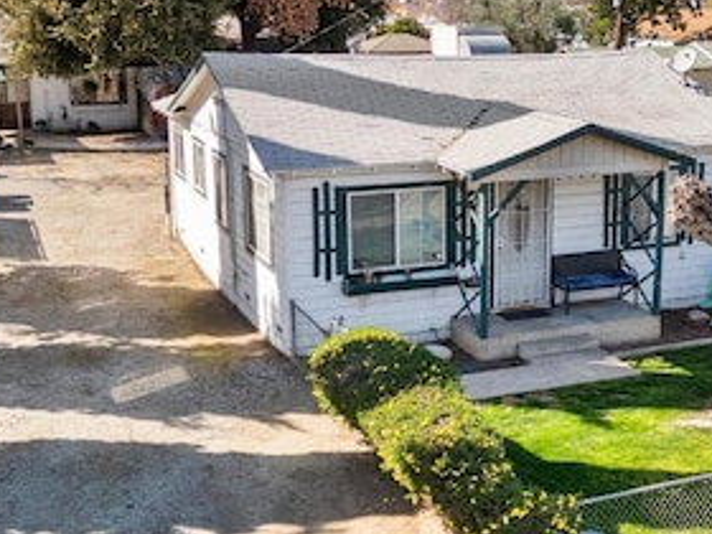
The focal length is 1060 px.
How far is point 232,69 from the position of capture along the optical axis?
1833cm

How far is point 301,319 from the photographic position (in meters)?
15.9

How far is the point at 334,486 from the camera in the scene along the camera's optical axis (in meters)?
12.0

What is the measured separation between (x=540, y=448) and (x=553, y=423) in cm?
87

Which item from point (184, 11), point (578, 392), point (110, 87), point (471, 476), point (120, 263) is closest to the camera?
point (471, 476)

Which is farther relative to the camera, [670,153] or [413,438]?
[670,153]

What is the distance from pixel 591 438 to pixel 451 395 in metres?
2.67

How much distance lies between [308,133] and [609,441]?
679cm

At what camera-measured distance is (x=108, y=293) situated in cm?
2034

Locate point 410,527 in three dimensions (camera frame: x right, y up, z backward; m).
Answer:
(0.57, -2.64, -10.89)

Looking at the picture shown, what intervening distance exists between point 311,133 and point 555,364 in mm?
5095

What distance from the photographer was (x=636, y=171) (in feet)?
53.3

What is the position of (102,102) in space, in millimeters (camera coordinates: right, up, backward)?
(-9904, 6597, -44434)

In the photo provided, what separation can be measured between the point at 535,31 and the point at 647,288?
92.5 feet

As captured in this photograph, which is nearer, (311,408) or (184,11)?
(311,408)

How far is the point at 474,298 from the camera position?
1652 cm

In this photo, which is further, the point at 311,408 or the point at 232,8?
the point at 232,8

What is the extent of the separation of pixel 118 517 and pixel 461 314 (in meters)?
6.58

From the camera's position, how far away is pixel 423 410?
10414 millimetres

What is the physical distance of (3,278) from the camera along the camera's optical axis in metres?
21.6

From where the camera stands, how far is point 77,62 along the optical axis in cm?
3800

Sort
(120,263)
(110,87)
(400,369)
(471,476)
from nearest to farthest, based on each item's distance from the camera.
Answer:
1. (471,476)
2. (400,369)
3. (120,263)
4. (110,87)

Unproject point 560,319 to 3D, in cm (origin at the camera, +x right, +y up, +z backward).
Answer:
(322, -83, -1647)
